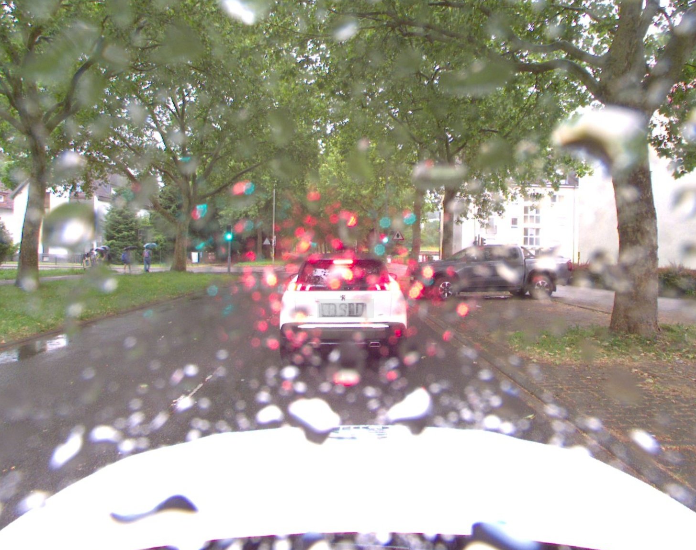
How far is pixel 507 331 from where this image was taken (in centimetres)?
867

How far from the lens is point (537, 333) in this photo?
7.99 metres

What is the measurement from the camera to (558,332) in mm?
8011

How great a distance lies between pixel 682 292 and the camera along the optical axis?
15.4 metres

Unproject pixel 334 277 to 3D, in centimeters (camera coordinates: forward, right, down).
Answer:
(614, -18, 2)

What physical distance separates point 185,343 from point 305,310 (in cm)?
285

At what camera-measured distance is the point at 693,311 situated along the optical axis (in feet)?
37.7

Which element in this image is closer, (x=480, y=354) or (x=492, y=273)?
(x=480, y=354)

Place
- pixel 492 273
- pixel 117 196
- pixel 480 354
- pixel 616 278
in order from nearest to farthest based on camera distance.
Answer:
pixel 480 354, pixel 616 278, pixel 492 273, pixel 117 196

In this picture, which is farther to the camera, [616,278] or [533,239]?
[533,239]

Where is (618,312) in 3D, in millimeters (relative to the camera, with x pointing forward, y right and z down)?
(7480, 4312, 577)

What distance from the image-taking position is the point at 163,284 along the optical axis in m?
19.2

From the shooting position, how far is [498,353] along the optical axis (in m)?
6.91

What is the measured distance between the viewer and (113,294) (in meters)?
14.6

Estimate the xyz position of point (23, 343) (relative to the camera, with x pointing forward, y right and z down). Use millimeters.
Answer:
(7953, -5544, 1150)

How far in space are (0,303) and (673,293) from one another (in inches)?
778

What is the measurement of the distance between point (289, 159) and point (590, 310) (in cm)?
2147

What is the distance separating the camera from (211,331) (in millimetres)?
9173

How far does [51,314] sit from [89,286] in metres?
6.31

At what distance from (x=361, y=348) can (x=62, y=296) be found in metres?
11.4

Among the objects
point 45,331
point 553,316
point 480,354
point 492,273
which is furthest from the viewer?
point 492,273

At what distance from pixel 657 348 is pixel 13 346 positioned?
10.1 m

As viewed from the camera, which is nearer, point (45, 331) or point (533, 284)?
point (45, 331)
